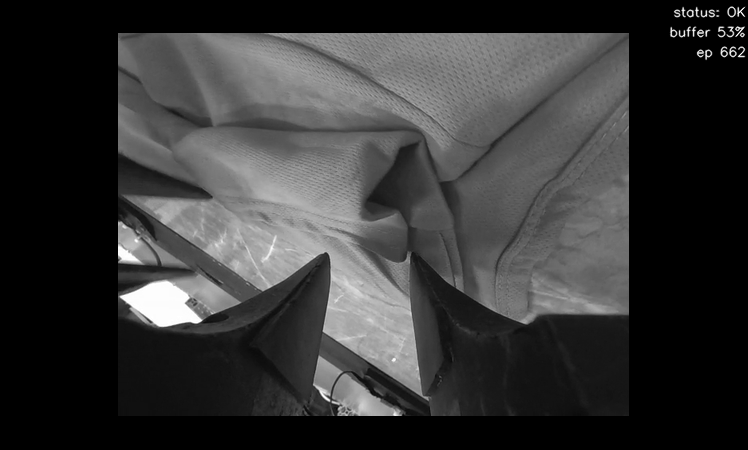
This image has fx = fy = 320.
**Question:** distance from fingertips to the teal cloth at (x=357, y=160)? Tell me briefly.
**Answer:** Looks like 2.3 inches.

